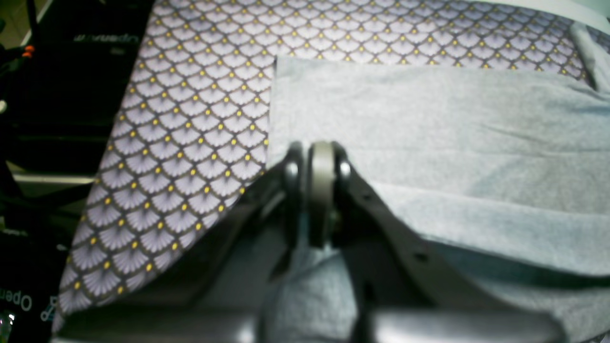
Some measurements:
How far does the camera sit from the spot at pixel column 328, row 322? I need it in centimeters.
23.1 centimeters
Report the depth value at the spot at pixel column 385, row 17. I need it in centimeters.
38.9 centimeters
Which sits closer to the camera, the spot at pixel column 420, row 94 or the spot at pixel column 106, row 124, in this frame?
the spot at pixel column 420, row 94
